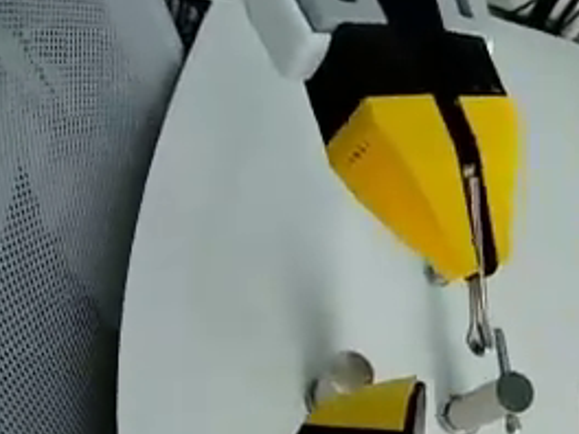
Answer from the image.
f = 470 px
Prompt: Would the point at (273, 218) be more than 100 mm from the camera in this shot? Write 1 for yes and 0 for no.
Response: 1

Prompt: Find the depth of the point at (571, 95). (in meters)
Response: 0.397 m.

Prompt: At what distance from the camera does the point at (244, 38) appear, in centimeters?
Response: 37.1 cm.

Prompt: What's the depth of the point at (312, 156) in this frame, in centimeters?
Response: 31.2 cm.

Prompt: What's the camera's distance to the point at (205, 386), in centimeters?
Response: 22.8 cm.

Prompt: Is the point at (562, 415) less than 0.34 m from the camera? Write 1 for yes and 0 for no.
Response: 1

